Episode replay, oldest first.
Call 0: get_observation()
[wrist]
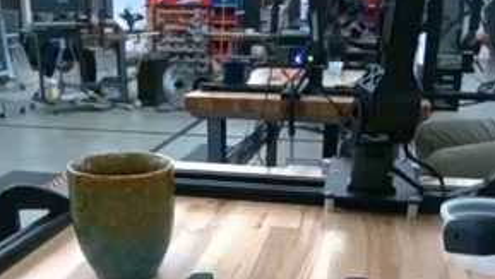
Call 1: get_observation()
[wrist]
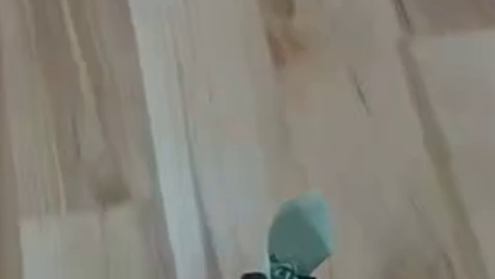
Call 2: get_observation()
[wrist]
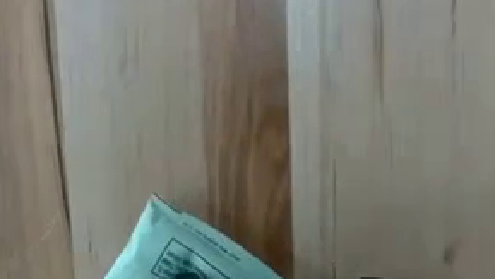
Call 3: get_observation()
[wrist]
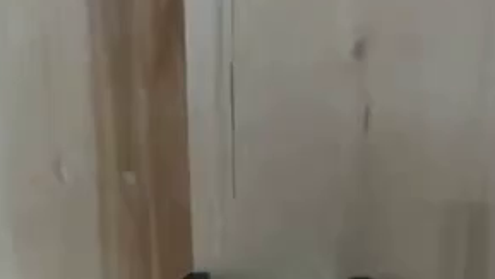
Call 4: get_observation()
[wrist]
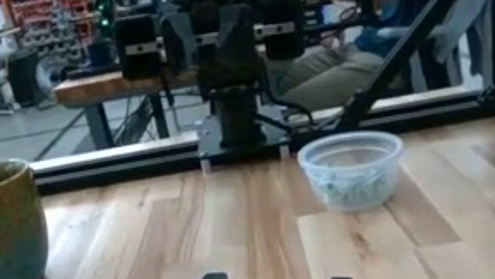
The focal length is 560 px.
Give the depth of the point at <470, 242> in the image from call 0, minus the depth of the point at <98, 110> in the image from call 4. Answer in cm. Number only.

-140.3

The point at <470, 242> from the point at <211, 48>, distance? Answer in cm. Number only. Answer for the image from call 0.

477.7

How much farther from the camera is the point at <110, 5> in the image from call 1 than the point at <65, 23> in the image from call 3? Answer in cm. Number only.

9.3

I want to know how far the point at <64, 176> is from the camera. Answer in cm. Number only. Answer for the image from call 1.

17.1

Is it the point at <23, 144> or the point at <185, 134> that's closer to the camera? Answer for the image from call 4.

point at <185, 134>

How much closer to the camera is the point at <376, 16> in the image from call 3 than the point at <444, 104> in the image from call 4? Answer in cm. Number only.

68.0

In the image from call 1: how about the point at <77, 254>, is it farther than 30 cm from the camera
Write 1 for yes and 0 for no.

0

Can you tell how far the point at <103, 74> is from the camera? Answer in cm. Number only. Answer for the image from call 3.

10.7

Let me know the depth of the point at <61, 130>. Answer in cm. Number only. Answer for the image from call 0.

486.7

